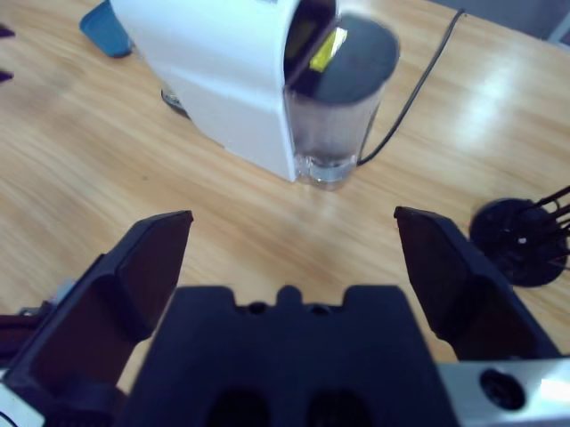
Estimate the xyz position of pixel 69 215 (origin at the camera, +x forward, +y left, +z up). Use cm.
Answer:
(39.1, 33.3, 1.5)

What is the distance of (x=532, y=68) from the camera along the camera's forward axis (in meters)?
0.396

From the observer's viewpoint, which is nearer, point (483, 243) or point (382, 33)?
point (382, 33)

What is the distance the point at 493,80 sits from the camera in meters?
0.395

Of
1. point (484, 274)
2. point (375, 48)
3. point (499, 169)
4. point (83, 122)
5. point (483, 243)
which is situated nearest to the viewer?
point (484, 274)

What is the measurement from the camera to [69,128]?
44.3 centimetres

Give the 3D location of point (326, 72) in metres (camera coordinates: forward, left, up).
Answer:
(0.217, -0.028, 0.126)

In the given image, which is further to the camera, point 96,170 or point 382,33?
point 96,170

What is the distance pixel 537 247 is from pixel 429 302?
324 mm

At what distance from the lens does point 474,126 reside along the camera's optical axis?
0.375 meters

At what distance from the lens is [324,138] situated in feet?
0.845

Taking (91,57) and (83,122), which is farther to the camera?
(91,57)

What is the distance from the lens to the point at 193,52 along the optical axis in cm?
23.6

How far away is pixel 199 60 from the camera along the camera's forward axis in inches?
9.48

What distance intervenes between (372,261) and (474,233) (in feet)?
0.421

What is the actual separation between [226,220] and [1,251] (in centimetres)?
35.2

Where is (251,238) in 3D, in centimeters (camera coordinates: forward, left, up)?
(35.4, 5.4, -1.7)

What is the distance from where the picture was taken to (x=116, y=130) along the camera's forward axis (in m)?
0.432

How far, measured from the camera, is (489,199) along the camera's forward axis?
1.120 feet

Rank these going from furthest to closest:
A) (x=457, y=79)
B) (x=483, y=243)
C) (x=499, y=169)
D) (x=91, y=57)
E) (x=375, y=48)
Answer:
(x=91, y=57) > (x=457, y=79) > (x=499, y=169) > (x=483, y=243) > (x=375, y=48)

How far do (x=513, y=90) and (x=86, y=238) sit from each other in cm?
66.4

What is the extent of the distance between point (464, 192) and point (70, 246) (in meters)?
0.549

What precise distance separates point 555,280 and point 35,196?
731 millimetres
